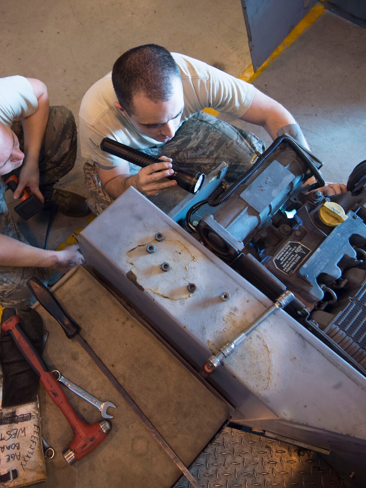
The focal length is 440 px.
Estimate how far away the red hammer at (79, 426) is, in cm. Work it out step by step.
Edge pixels: (14, 314), (83, 457)
Real size across the view ≈ 41.5 cm
Size in the image = √((83 − 14)² + (457 − 314)²) = 159 px
Distance from the camera = focal length × real size ÷ size in the image = 440 × 41.5 ÷ 159 = 114.8 cm
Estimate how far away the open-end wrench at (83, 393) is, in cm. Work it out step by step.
Edge pixels: (51, 370), (114, 408)
Real size across the view ≈ 19.5 cm
Size in the image = √((114 − 51)² + (408 − 370)²) = 74 px
Distance from the camera = focal length × real size ÷ size in the image = 440 × 19.5 ÷ 74 = 115.9 cm
